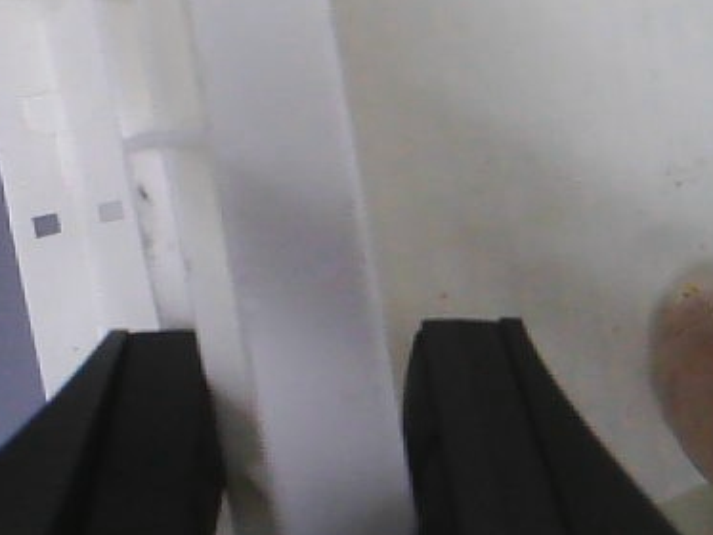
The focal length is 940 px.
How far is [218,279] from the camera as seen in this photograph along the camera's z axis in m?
0.10

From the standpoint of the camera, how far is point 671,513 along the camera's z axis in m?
0.38

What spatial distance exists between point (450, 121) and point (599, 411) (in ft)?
0.43

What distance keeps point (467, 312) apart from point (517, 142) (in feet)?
0.22

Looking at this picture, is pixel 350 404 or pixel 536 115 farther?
pixel 536 115

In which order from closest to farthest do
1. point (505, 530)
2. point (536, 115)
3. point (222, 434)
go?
point (505, 530), point (222, 434), point (536, 115)

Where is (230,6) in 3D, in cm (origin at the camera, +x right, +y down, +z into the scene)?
(-1.2, -2.5, 8.7)

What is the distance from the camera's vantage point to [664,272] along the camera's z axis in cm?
39.2

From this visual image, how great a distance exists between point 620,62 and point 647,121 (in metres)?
0.03

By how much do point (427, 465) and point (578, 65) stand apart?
0.972 ft

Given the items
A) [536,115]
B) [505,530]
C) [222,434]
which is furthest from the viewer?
[536,115]

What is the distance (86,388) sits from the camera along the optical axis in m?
0.10

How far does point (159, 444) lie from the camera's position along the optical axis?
0.09 m

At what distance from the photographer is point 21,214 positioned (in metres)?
0.50

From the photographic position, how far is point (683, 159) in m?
0.39

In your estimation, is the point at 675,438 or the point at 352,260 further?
the point at 675,438

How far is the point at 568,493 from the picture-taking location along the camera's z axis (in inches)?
3.30

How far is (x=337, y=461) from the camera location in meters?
0.09

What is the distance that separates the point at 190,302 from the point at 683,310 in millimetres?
294

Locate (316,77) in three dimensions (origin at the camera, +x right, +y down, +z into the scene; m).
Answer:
(-0.004, -0.018, 0.089)

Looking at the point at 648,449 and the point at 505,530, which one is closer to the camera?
the point at 505,530

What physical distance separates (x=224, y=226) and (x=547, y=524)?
0.124 ft

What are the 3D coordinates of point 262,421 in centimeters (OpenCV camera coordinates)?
(-0.9, 1.4, 8.9)
